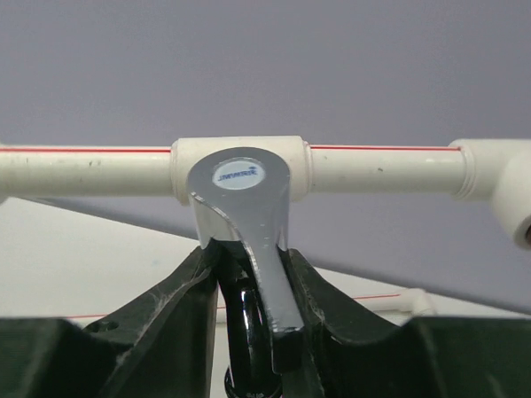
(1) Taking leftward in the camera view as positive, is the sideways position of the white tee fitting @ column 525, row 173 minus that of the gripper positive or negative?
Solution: negative
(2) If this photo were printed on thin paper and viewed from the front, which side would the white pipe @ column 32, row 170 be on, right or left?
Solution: left
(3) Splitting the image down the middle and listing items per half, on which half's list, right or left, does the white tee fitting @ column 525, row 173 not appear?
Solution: left
